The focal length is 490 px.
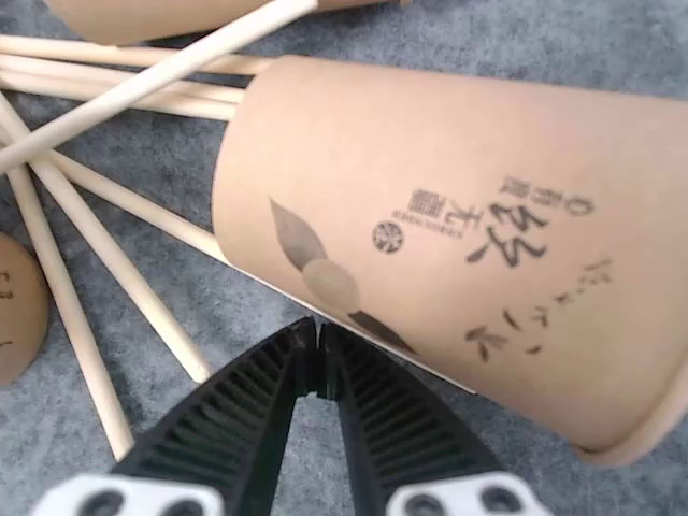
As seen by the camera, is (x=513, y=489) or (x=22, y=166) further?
(x=22, y=166)

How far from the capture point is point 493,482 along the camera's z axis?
3.02 inches

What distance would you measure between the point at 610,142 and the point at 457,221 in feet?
0.09

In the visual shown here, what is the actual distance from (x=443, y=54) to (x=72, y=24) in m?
0.11

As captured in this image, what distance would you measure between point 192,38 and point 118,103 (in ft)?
0.12

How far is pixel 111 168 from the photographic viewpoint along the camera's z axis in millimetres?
150

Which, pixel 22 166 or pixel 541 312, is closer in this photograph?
pixel 541 312

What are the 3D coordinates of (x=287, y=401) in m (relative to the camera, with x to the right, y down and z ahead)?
(-0.012, 0.033, 0.110)

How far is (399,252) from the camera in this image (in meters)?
0.09

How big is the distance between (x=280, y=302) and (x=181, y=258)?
3.3 centimetres

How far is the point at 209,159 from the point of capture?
5.78 inches

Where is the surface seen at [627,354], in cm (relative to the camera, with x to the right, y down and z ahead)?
(4.3, 1.5, 7.3)

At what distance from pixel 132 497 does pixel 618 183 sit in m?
0.09

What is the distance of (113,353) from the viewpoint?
14.3cm

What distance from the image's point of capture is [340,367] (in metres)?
0.11

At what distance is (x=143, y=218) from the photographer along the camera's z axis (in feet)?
0.47

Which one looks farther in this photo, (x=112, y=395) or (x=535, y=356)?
(x=112, y=395)

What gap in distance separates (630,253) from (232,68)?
0.12 m

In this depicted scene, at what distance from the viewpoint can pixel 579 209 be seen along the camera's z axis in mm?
76

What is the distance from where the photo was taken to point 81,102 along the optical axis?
154 mm

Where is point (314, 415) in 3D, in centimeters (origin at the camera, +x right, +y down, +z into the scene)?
(-0.7, 4.5, 13.6)
